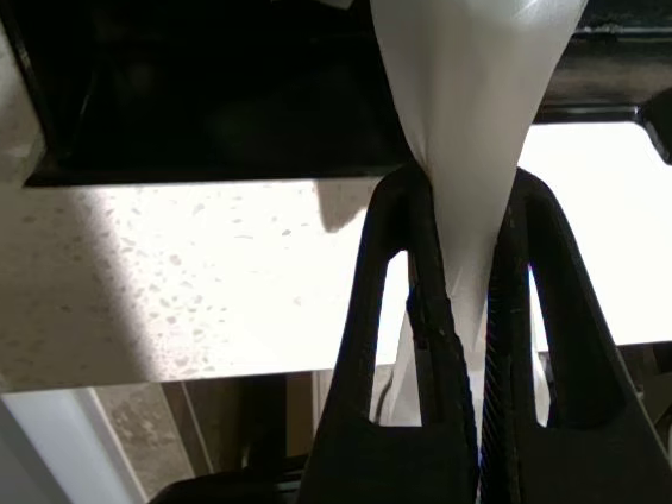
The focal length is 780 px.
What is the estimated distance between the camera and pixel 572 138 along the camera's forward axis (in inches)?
8.48

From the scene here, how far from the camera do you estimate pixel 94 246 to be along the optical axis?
9.38 inches

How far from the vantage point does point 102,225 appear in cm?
23.2

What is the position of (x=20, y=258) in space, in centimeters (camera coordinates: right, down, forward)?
(-9.4, 0.2, 24.1)

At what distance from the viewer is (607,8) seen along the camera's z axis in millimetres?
177

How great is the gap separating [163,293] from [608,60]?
156 mm

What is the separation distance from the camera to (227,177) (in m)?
0.153

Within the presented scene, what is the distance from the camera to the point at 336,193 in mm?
228

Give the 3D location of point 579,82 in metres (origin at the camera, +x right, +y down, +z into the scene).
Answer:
(0.055, -0.038, 0.168)

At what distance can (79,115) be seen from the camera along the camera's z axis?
158 mm

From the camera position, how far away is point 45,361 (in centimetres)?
28.0

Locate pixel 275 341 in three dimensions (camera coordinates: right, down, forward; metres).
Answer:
(-0.020, 0.031, 0.278)

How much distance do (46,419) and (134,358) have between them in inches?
20.58

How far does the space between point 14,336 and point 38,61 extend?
15.5 centimetres

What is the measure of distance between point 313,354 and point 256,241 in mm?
63

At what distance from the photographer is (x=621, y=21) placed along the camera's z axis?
17.9 cm

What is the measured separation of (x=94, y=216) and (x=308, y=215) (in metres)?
0.062
